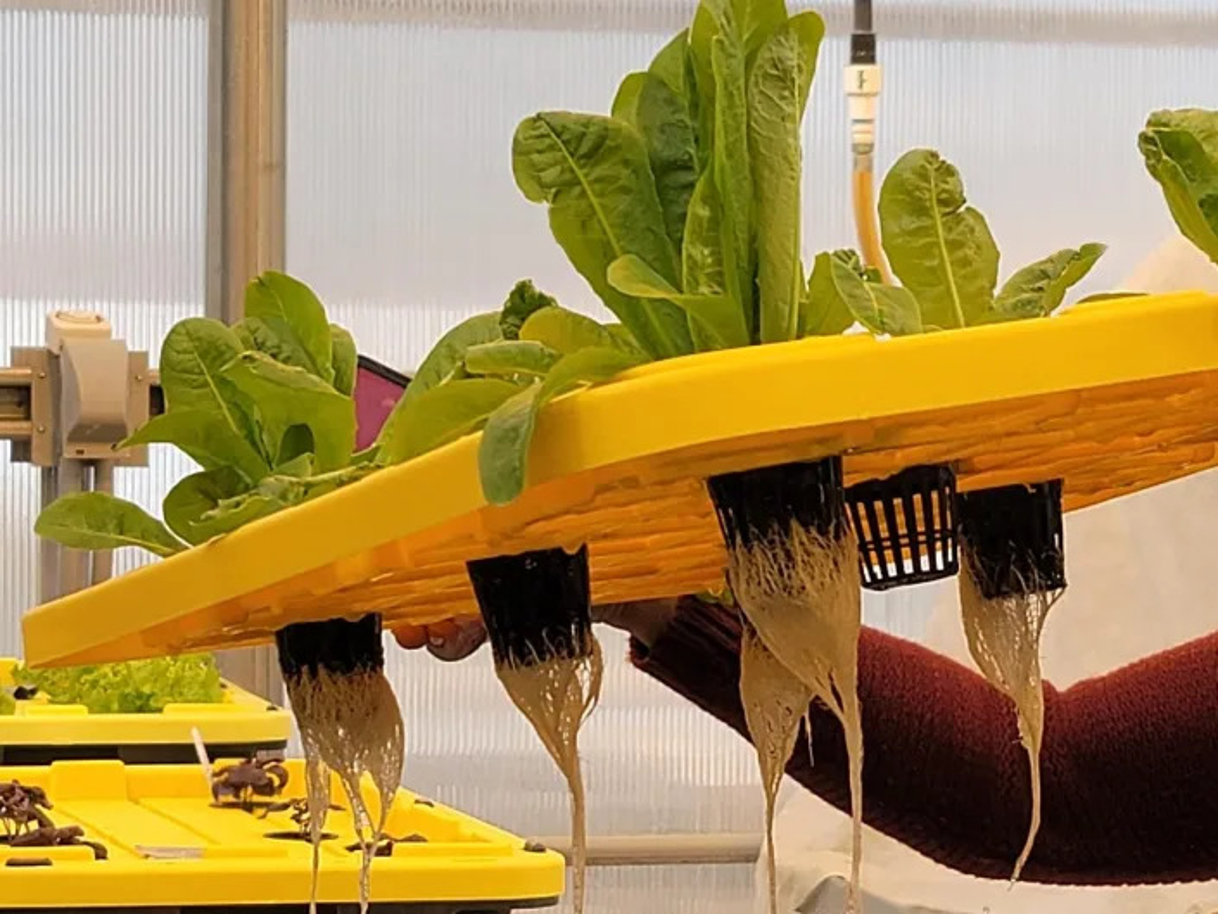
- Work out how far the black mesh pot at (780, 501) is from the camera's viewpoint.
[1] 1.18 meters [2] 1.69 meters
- [1] 1.18 meters
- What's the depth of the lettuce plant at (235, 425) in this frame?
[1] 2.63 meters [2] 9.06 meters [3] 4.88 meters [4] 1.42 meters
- [4] 1.42 meters
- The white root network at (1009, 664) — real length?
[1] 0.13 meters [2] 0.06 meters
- [1] 0.13 meters
